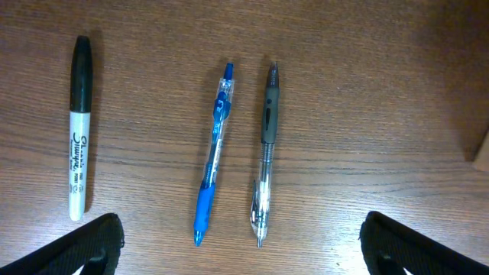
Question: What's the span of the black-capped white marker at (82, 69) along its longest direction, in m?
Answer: I make the black-capped white marker at (82, 69) about 0.14 meters.

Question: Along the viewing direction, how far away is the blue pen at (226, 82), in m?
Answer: About 0.17 meters.

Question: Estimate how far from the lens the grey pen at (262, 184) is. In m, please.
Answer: The grey pen at (262, 184) sits about 0.19 meters away.

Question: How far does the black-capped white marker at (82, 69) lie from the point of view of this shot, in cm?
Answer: It's about 16 centimeters away.

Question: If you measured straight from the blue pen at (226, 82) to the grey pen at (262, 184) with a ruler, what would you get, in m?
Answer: Around 0.08 meters.

